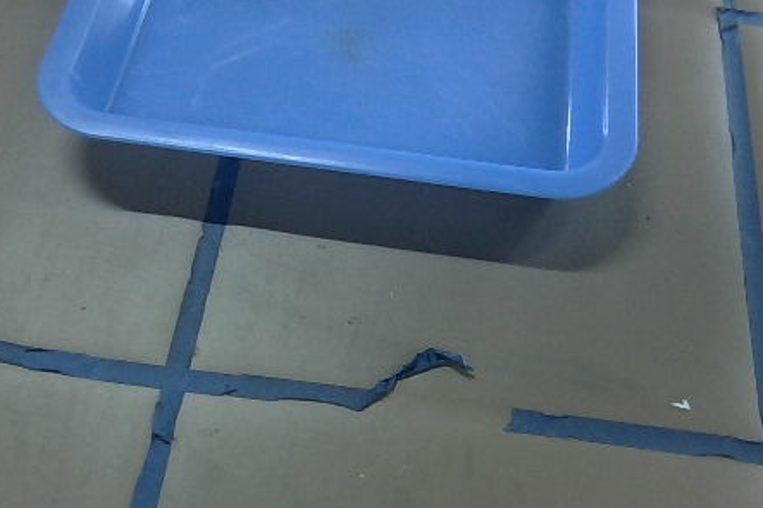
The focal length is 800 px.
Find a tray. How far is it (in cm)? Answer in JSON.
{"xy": [460, 55], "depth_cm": 40.3}
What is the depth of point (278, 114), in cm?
38.4
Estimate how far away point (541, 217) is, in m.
0.359
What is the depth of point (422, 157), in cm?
33.2
